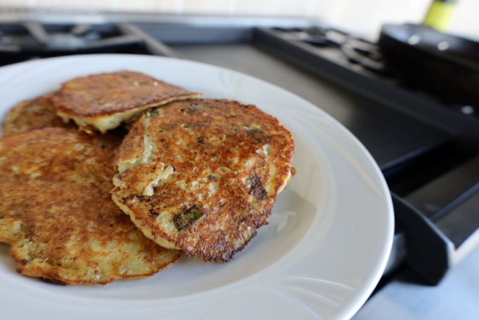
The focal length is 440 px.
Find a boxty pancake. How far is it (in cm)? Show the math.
Position in the image: (202, 174)
Edges: (113, 198), (293, 149)
Apparent span = √((293 − 113)² + (198 − 149)²) = 187 px
True span ≈ 9.5 cm
Depth = focal length × true span / apparent span = 440 × 9.5 / 187 = 22.4 cm
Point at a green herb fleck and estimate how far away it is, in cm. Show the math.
Position in the image: (186, 218)
Edges: (175, 225), (199, 210)
Apparent span = √((199 − 175)² + (225 − 210)²) = 28 px
True span ≈ 1.4 cm
Depth = focal length × true span / apparent span = 440 × 1.4 / 28 = 22.0 cm
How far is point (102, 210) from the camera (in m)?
0.21
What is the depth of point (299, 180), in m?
0.25
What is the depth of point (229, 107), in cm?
26.8
